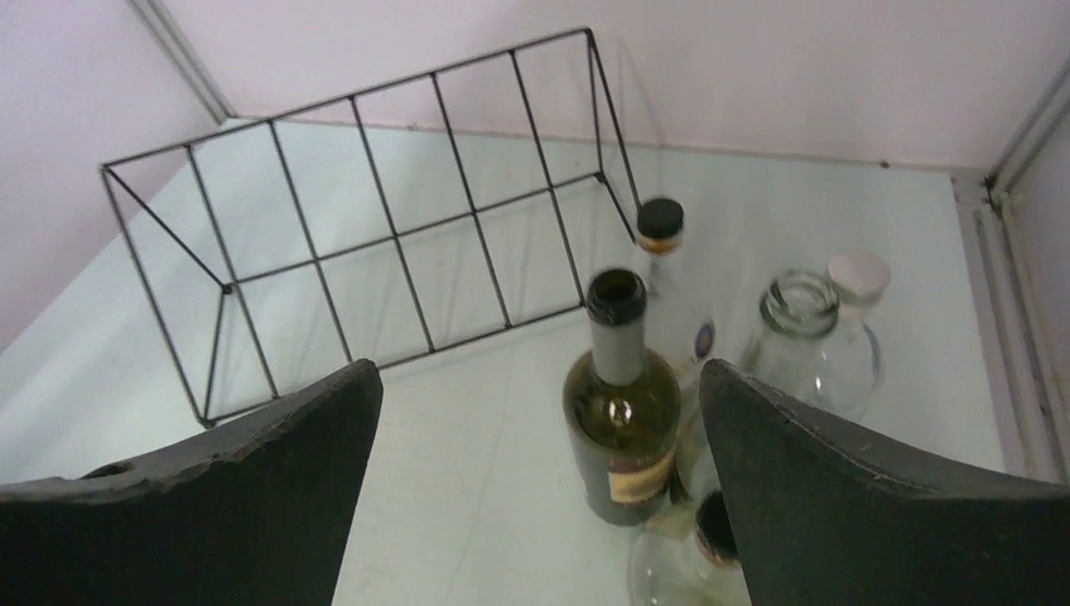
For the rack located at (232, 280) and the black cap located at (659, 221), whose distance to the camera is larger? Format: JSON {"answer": "rack"}
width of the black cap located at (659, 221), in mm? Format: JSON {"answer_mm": 26}
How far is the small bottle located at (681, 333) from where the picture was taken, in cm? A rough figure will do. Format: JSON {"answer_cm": 39}
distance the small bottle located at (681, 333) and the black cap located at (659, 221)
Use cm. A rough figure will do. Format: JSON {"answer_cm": 10}
